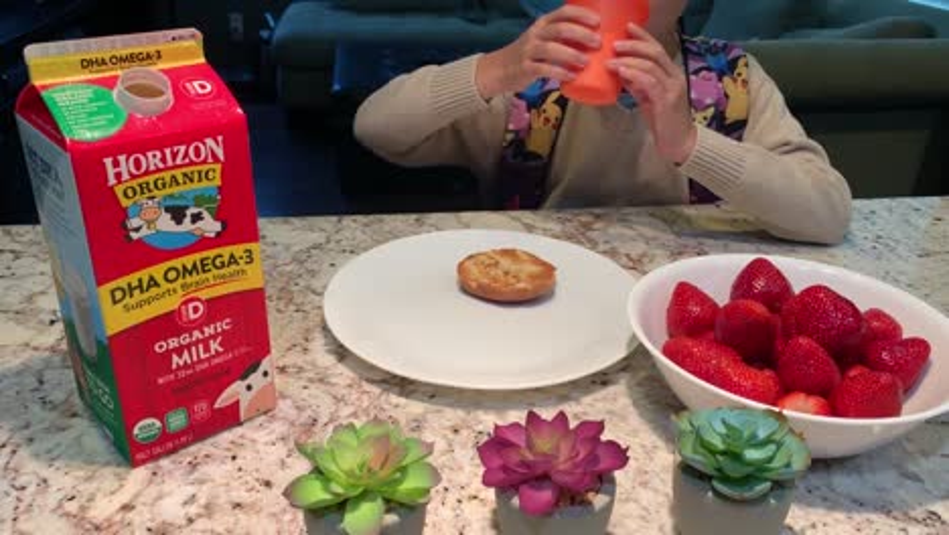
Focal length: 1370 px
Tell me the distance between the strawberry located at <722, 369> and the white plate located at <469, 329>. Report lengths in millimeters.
around 204 millimeters
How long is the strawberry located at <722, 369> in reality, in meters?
around 0.079 meters
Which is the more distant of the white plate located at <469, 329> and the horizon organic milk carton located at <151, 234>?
the white plate
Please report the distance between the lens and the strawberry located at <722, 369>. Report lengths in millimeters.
around 867 millimeters
